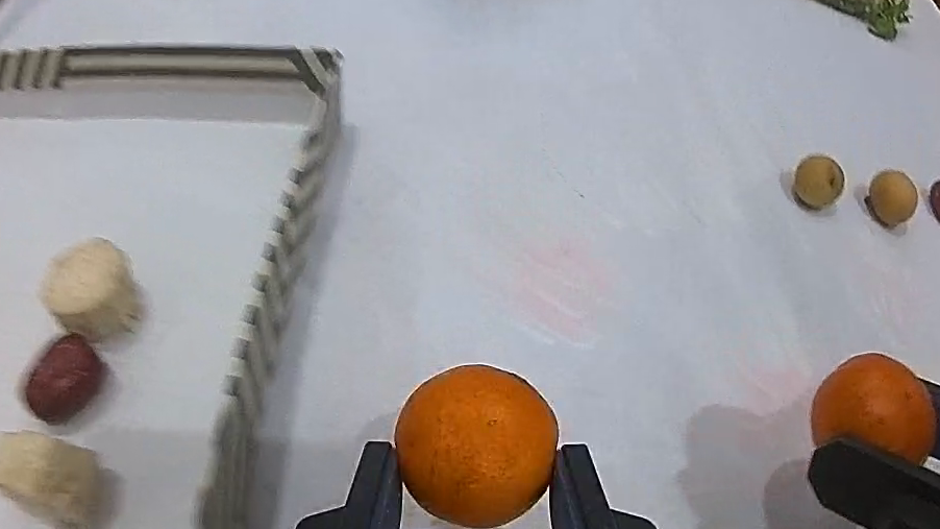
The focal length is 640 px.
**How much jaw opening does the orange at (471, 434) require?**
Best guess: 2.9 centimetres.

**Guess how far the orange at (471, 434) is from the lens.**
11.0 centimetres from the camera.

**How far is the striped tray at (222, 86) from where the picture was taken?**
Close to 23.2 centimetres.

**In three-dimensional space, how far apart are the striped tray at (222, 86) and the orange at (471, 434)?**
It comes to 19.4 centimetres.

